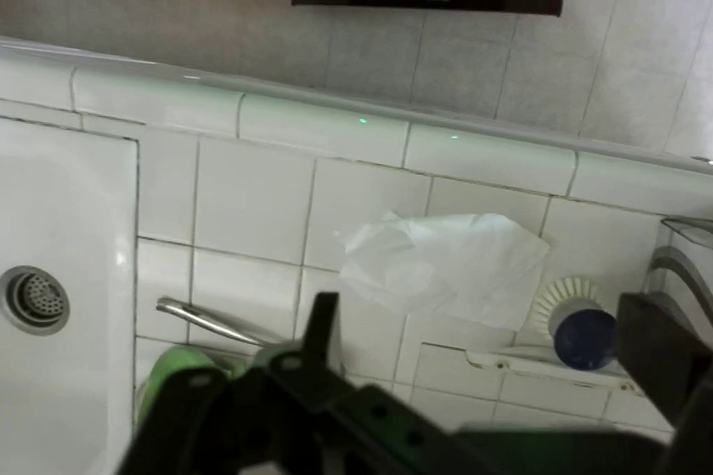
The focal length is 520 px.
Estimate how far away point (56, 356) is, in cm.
79.7
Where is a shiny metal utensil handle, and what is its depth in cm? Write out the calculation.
Pixel: (182, 310)
Opposite edges: (157, 300), (270, 345)
Size in the image = √((270 - 157)² + (345 - 300)²) = 122 px
Actual size ≈ 12.4 cm
Distance from the camera = focal length · actual size / size in the image = 520 · 12.4 / 122 = 52.9 cm
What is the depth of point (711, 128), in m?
1.370
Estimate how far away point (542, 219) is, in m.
0.495
